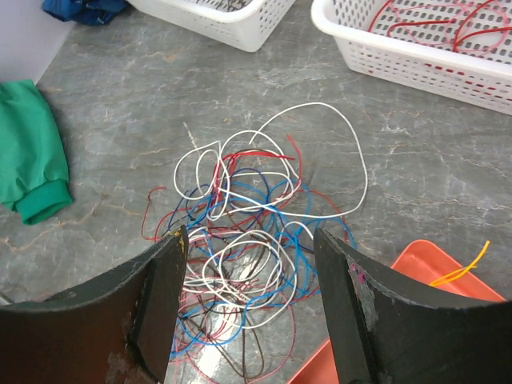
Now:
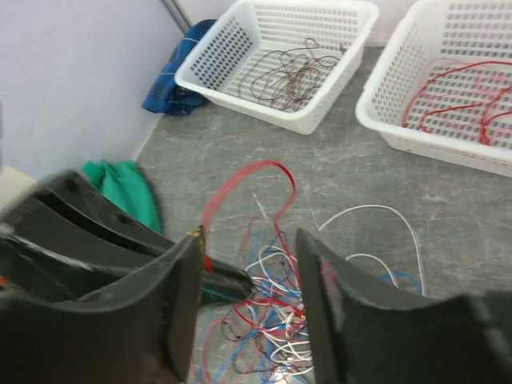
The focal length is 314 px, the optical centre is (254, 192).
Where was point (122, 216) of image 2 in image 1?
moved
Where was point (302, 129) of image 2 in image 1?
[245, 42]
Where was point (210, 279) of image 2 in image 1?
moved
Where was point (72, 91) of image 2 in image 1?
out of view
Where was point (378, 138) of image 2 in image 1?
[335, 59]
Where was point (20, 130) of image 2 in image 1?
out of view
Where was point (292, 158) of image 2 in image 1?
[233, 80]
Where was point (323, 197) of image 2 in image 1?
[267, 127]
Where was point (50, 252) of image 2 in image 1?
out of view
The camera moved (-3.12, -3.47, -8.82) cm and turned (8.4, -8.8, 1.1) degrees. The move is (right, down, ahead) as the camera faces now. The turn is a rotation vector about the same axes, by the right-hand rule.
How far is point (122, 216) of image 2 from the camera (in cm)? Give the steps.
Same point in image 1: it moved, so can't triangulate
Estimated depth ≈ 18.3 cm
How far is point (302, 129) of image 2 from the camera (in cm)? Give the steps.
Same point in image 1: (245, 42)
Lens distortion: small
Without the rotation = (245, 42) rotated by (-8.4, 8.8, -1.1) degrees = (290, 94)
Shift in y = 94 - 129 = -35 px
Pixels from centre = 94 - 192 = -98 px
Depth = (focal length · move down - pixels from centre · move ahead) / shift = (314 · (-3.47) - (-98) · (-8.82)) / (-35) = (-1089.58 - 864.36) / (-35) = -1953.94 / (-35) = 55.8 cm
